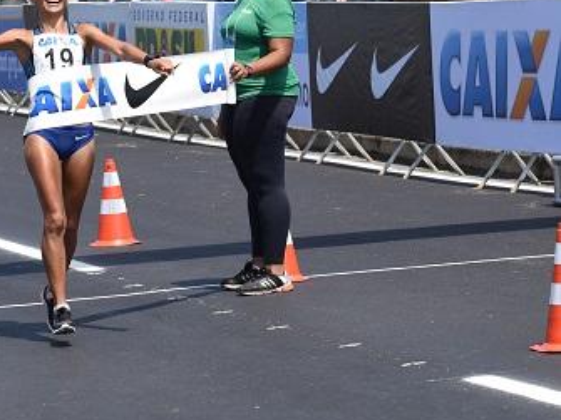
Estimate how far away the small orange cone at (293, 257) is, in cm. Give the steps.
Edge pixels: (288, 233), (303, 281)
Physical size ≈ 30.4 cm
Size in pixels = √((303 − 288)² + (281 − 233)²) = 50 px
Focal length ≈ 1880 px
Distance = focal length × physical size / size in pixels = 1880 × 30.4 / 50 = 1143.0 cm
